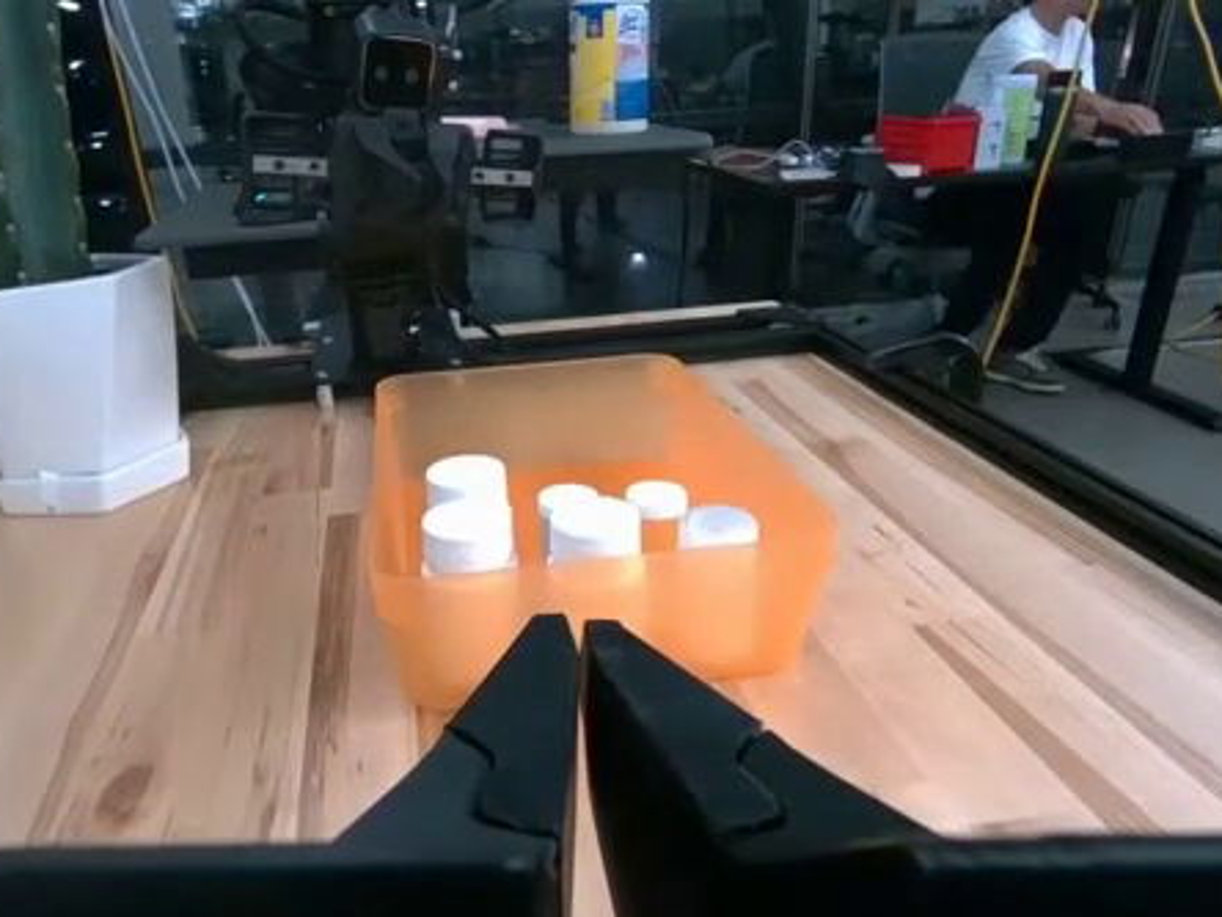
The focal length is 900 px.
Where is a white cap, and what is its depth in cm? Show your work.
Position in the image: (716, 524)
Endpoints: (683, 525), (758, 525)
Size in pixels = 758 − 683 = 75 px
Real size ≈ 3.0 cm
Distance = focal length × real size / size in pixels = 900 × 3.0 / 75 = 36.0 cm
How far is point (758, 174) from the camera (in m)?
2.400
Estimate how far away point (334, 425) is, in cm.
68.0
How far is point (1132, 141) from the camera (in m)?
2.346
